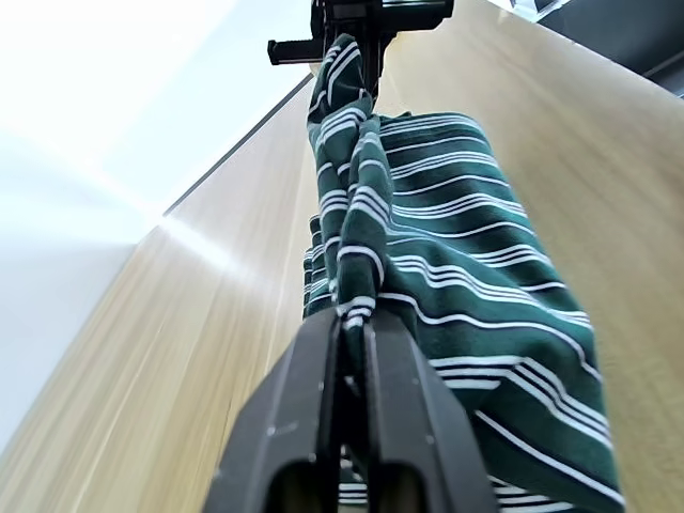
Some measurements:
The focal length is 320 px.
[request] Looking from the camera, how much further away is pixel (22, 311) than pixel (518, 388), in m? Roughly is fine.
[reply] 0.53 m
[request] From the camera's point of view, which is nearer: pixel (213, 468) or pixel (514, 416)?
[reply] pixel (514, 416)
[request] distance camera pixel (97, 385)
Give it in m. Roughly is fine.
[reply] 0.47 m
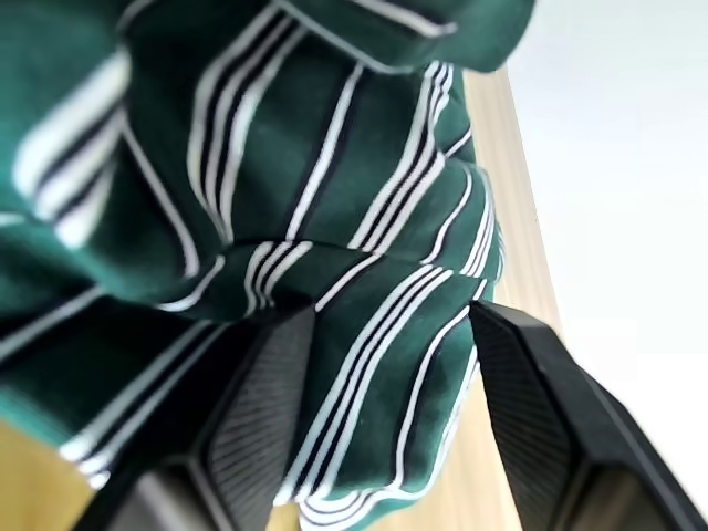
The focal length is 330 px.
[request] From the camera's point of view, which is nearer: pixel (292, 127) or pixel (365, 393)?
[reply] pixel (292, 127)
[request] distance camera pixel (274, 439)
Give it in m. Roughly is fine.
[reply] 0.07 m
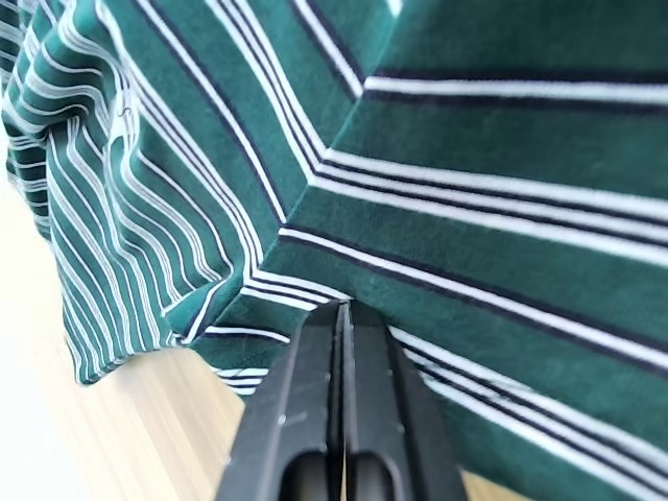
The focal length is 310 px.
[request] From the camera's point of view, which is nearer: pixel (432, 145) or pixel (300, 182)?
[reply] pixel (432, 145)
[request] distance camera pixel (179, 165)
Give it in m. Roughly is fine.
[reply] 0.11 m
